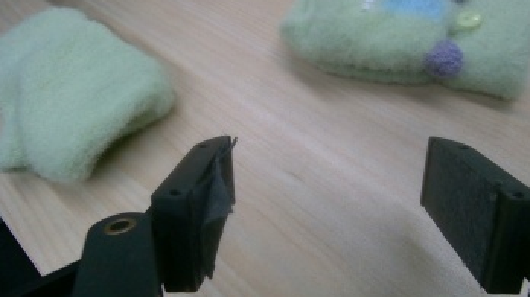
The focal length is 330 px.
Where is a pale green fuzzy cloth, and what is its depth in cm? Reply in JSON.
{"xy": [389, 23], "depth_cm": 14.2}
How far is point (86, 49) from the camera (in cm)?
16.2
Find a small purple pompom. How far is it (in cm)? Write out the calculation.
Location: (442, 61)
Edge pixels: (425, 59), (462, 59)
Size in the image = 462 - 425 = 37 px
True size ~ 1.4 cm
Distance = focal length * true size / size in the image = 330 * 1.4 / 37 = 12.5 cm
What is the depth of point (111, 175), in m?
0.152
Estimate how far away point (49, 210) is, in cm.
14.9
